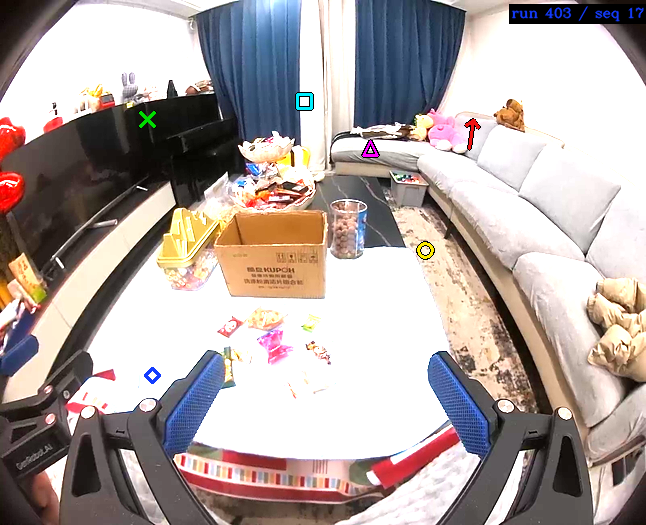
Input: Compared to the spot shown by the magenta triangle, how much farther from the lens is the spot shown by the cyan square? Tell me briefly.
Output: 1.1 ft more distance.
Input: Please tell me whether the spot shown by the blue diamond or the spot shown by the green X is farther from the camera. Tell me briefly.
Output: The spot shown by the green X is further.
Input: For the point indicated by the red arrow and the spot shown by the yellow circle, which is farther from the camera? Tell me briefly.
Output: The point indicated by the red arrow is more distant.
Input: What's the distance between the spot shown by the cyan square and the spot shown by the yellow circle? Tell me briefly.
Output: 6.8 ft or so.
